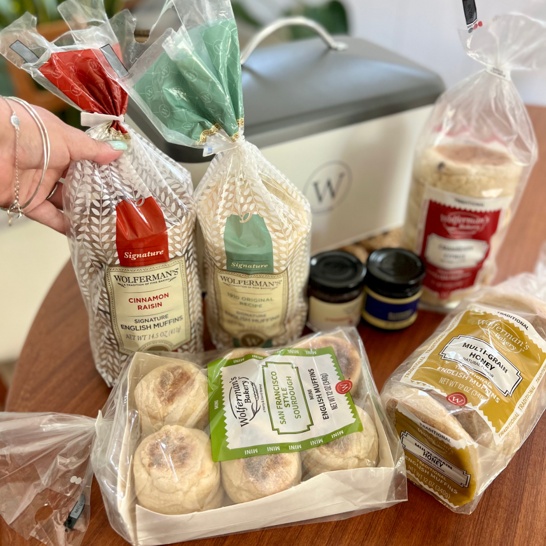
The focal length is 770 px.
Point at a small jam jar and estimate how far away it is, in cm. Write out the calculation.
Position in the image: (392, 288)
Endpoints: (386, 329), (398, 248)
Span in pixels = sqrt((398 - 386)^2 + (329 - 248)^2) = 82 px
True span ≈ 7.4 cm
Distance from the camera = focal length * true span / span in pixels = 770 * 7.4 / 82 = 69.5 cm
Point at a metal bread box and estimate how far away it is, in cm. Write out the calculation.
Position in the image: (331, 129)
Endpoints: (130, 105), (412, 151)
Span in pixels = sqrt((412 - 130)^2 + (151 - 105)^2) = 286 px
True span ≈ 27.1 cm
Distance from the camera = focal length * true span / span in pixels = 770 * 27.1 / 286 = 73.0 cm
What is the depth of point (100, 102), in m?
0.579
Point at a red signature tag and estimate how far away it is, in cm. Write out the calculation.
Position in the image: (141, 234)
Endpoints: (133, 201), (145, 265)
Span in pixels = sqrt((145 - 133)^2 + (265 - 201)^2) = 65 px
True span ≈ 5.0 cm
Distance from the camera = focal length * true span / span in pixels = 770 * 5.0 / 65 = 59.2 cm
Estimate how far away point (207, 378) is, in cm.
60.2
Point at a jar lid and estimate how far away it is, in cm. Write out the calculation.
Position in the image: (395, 272)
Endpoints: (366, 268), (423, 276)
Span in pixels = sqrt((423 - 366)^2 + (276 - 268)^2) = 58 px
True span ≈ 5.2 cm
Distance from the camera = focal length * true span / span in pixels = 770 * 5.2 / 58 = 69.0 cm
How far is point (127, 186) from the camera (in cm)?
59.4
